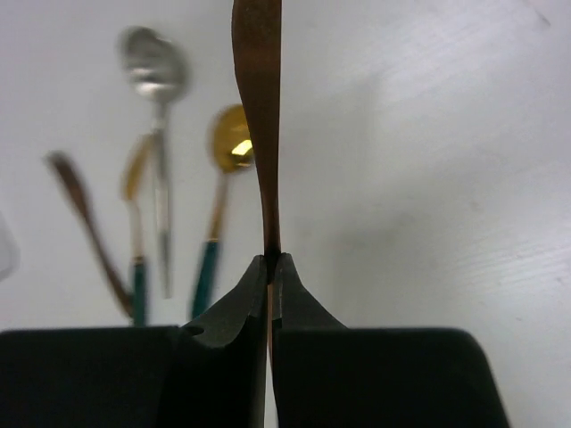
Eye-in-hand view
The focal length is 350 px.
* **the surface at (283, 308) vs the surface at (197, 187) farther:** surface at (197, 187)
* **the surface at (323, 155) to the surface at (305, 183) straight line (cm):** 2.2
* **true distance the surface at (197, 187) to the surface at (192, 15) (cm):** 11.9
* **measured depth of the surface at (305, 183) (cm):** 23.8
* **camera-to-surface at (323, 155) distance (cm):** 22.9
